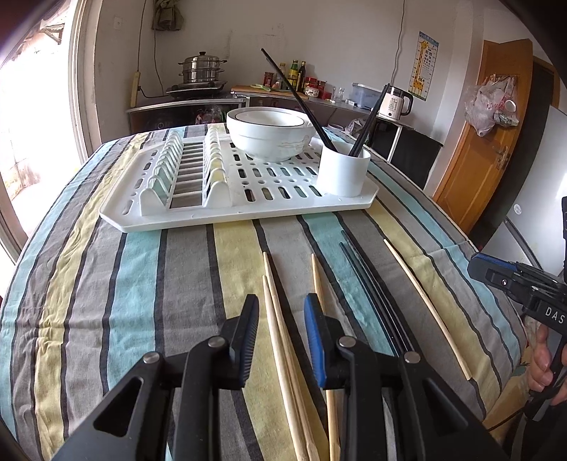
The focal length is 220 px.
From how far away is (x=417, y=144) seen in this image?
1.46 meters

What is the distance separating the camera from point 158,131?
0.45 metres

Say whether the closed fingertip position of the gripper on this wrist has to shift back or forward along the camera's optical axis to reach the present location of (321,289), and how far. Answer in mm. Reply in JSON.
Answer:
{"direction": "forward", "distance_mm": 53}

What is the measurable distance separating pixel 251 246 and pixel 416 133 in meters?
1.91

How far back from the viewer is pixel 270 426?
10.3 cm

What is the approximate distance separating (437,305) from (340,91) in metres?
1.59

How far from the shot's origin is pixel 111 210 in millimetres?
201

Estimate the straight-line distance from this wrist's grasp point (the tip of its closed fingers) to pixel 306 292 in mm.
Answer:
58

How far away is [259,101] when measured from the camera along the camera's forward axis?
126.8 centimetres

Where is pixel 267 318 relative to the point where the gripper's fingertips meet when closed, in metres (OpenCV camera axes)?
(-0.010, 0.023, 0.030)

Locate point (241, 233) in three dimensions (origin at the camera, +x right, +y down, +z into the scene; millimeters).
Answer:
(-40, -11, 224)

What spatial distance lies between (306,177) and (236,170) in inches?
4.23

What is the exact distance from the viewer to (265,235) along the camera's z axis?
22.7cm

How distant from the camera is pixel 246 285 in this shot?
0.592 ft

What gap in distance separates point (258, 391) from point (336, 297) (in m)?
0.10

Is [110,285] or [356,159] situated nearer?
[110,285]

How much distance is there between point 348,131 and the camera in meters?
1.43

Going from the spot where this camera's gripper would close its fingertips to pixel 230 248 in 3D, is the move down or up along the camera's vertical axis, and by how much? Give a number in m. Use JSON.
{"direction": "up", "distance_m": 0.030}

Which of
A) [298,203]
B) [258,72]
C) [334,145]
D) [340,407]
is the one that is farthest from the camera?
[258,72]

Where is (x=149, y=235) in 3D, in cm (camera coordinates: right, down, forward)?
(-14.1, -0.9, 20.5)

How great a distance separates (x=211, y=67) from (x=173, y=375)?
4.779ft

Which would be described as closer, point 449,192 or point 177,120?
point 177,120

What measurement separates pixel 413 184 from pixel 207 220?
0.43 meters

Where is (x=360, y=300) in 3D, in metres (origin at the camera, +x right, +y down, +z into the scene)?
(0.073, 0.051, 0.183)

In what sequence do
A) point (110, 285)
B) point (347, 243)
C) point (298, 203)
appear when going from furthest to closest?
point (298, 203) > point (347, 243) > point (110, 285)

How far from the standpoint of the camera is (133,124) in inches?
38.15

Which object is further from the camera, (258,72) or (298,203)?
(258,72)
